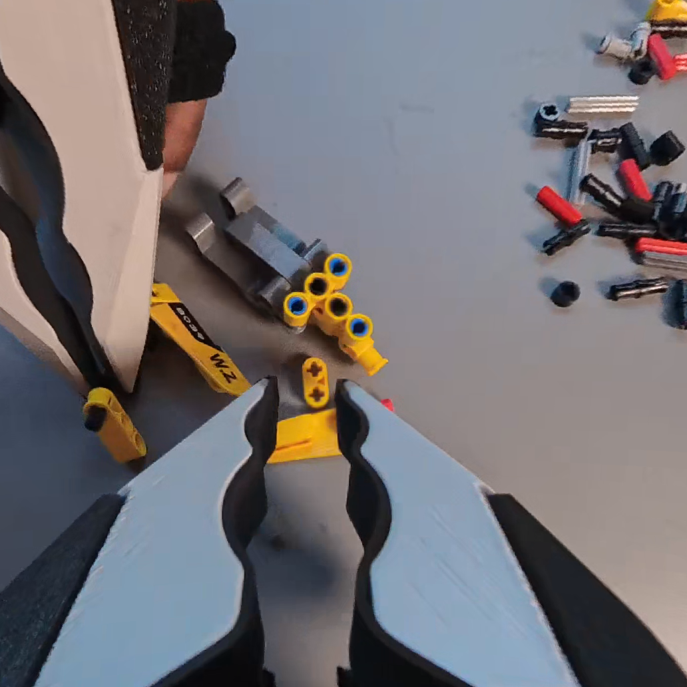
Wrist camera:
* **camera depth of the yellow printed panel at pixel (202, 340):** 161 mm
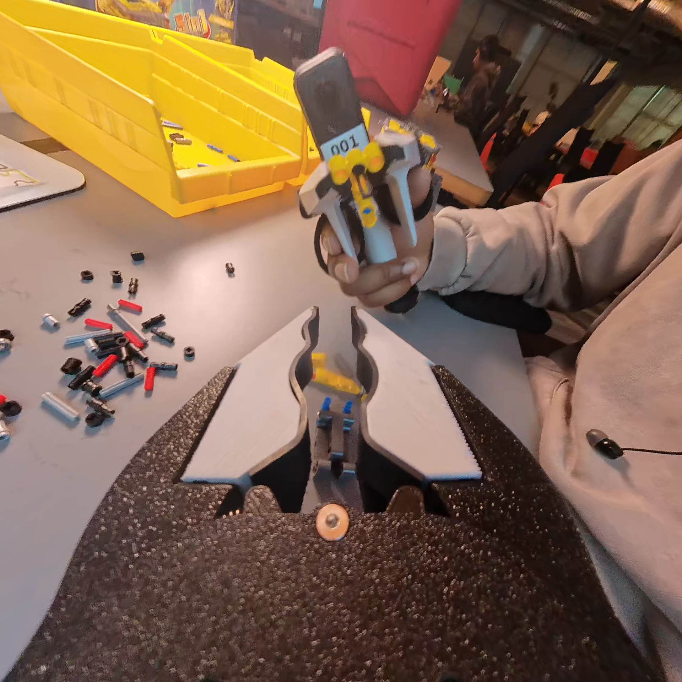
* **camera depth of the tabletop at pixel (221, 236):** 312 mm
